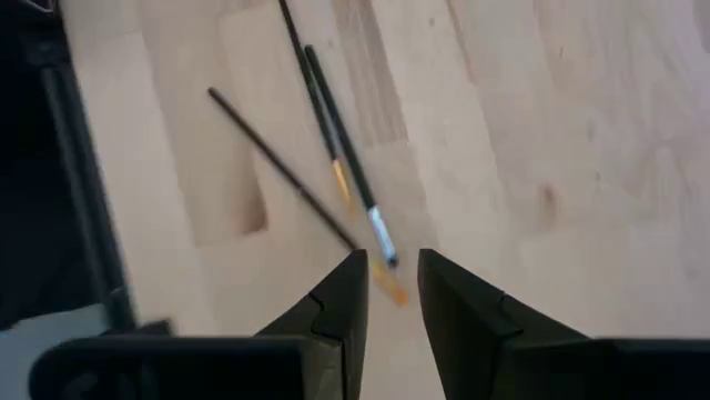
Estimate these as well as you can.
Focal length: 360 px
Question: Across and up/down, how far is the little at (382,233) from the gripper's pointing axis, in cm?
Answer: right 0.5, then down 3.8

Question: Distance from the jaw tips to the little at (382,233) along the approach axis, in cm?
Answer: 10.1

